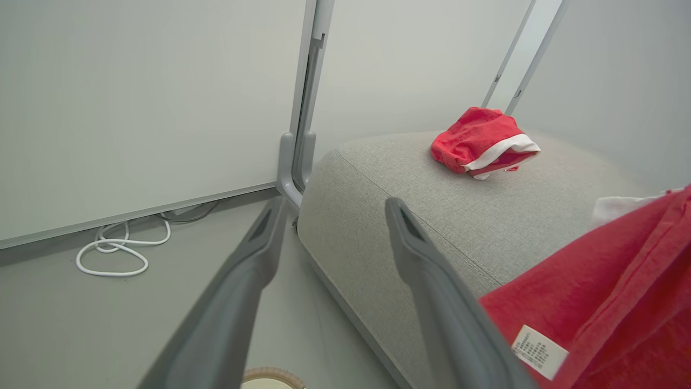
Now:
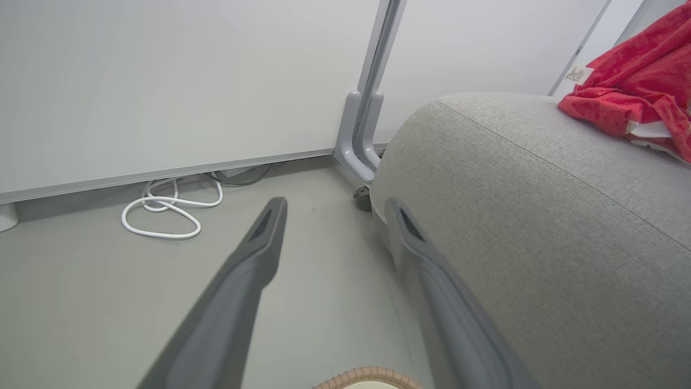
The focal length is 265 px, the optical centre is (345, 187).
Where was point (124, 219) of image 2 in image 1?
[78, 261]
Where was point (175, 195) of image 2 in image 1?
[125, 236]
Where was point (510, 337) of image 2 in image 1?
[387, 338]
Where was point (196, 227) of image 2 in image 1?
[144, 264]
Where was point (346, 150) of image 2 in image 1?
[286, 183]
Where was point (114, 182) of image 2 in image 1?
[68, 229]
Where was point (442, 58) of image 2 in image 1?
[366, 98]
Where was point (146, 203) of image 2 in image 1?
[98, 245]
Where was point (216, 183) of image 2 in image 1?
[164, 222]
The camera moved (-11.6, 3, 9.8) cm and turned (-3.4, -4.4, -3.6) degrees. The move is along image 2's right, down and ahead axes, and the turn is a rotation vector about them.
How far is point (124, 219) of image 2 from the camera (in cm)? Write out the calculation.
Same point in image 1: (78, 261)
Lens distortion: too large to triangulate
Depth by eye ~ 48.1 cm
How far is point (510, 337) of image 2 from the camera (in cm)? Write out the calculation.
Same point in image 1: (387, 338)
Lens distortion: small
Without the rotation = (387, 338) rotated by (3.4, 4.4, 3.6) degrees = (397, 323)
Parallax in x = 397 - 510 = -113 px
Pixels from centre = 397 - 345 = 52 px
Depth = (focal length * move right - pixels from centre * move ahead) / parallax = (265 * (-11.6) - 52 * 9.8) / (-113) = (-3074 - 509.6) / (-113) = -3583.6 / (-113) = 31.7 cm
